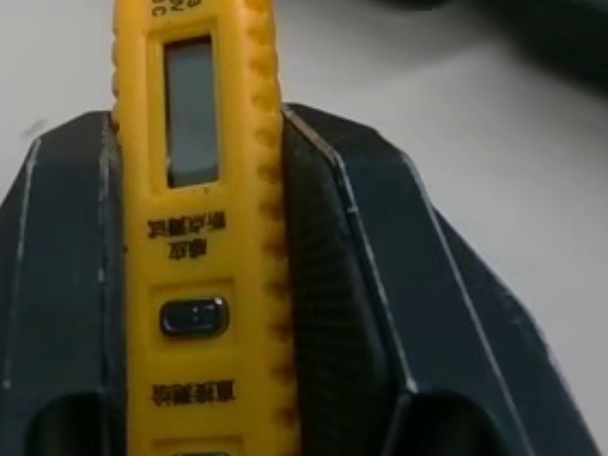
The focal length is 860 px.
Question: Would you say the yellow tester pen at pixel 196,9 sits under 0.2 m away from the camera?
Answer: Yes

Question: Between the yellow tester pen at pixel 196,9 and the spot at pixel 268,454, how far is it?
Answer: 4.4 cm

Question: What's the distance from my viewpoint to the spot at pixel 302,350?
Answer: 7.3 cm

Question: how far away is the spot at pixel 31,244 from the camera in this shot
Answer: 6.4 cm

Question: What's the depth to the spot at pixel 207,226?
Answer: 7.8 cm

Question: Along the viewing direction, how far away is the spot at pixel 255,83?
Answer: 8.4 cm

